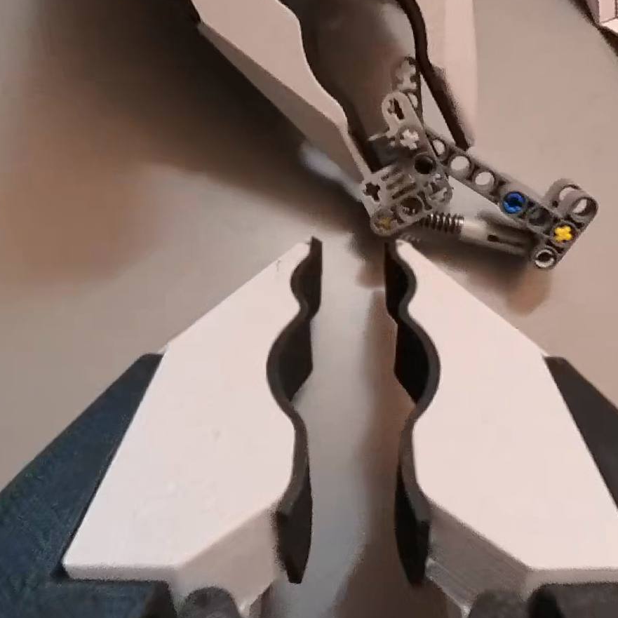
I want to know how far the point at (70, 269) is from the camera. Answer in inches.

6.7

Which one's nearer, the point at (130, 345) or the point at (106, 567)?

point at (106, 567)

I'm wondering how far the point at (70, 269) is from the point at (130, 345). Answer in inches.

1.2

